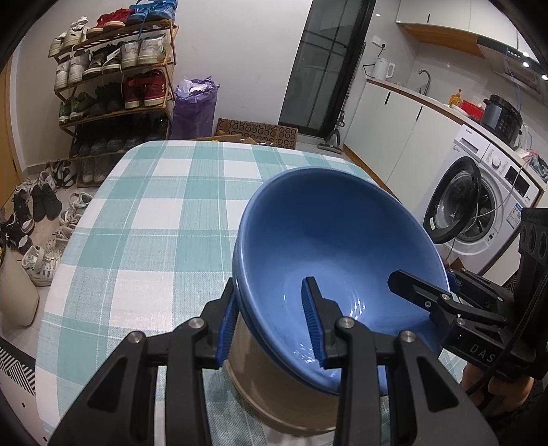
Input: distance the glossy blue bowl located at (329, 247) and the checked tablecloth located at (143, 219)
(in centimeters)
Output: About 26.5 centimetres
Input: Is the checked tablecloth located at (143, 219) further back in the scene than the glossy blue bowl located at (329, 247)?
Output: Yes
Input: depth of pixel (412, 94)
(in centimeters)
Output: About 108.9 centimetres
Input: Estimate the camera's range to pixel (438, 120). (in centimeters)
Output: About 92.4 centimetres
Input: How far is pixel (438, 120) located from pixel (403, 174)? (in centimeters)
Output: About 51.2 centimetres
